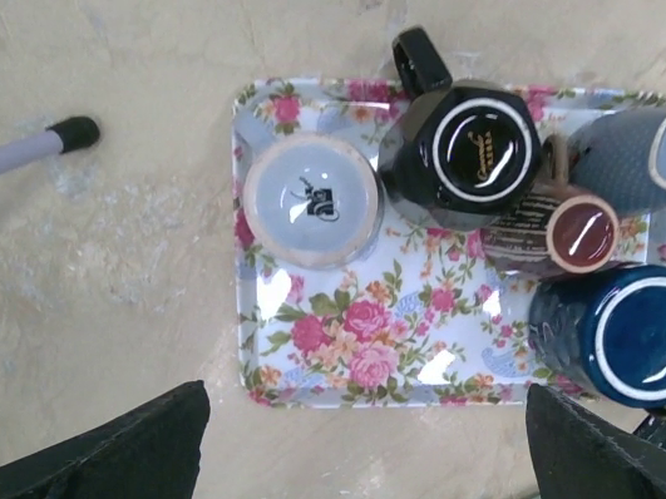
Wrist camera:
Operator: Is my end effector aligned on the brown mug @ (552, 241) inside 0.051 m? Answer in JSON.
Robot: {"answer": false}
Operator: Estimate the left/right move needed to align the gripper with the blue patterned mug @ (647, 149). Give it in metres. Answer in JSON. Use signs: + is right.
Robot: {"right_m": 0.143}
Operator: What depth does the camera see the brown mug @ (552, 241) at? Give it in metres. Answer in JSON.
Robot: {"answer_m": 0.289}
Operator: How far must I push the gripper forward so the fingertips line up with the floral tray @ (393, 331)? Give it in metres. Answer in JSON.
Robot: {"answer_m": 0.156}
